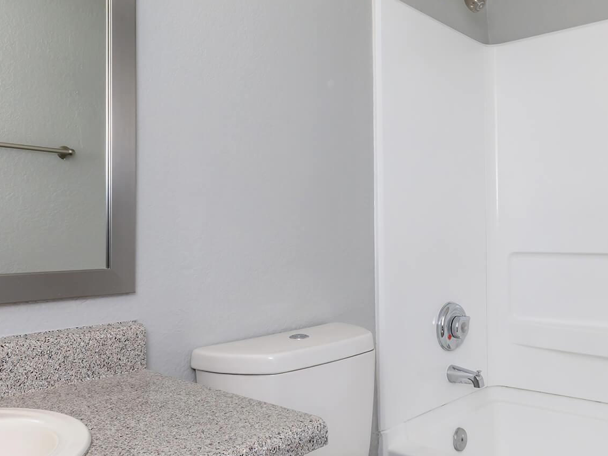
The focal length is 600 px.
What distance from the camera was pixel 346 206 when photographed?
5.95ft

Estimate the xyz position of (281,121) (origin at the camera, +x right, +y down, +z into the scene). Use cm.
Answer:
(-5, -28, 164)

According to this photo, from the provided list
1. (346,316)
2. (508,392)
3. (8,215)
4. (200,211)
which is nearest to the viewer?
(8,215)

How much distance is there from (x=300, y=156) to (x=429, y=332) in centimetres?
79

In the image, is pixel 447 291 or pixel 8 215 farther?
pixel 447 291

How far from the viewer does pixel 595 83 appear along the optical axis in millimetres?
2014

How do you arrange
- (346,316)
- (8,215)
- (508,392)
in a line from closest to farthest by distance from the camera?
1. (8,215)
2. (346,316)
3. (508,392)

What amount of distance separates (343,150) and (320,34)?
1.11 feet

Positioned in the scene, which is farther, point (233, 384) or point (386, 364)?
point (386, 364)

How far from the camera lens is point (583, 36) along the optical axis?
2.04 meters

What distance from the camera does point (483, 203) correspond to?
90.8 inches

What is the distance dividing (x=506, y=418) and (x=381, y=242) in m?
0.87

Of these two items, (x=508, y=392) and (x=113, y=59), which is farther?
(x=508, y=392)

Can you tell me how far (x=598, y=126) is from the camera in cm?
201

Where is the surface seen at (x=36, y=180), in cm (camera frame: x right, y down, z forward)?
(-49, -9, 124)

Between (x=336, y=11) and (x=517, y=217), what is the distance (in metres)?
1.05

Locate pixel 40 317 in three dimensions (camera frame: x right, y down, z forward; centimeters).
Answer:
(-47, 17, 122)

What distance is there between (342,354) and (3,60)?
934mm

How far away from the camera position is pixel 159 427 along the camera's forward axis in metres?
0.91

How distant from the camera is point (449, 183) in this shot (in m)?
2.14

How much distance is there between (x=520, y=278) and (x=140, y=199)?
4.87 feet

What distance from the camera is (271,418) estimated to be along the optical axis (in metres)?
0.92

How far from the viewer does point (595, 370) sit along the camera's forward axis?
1.99 meters
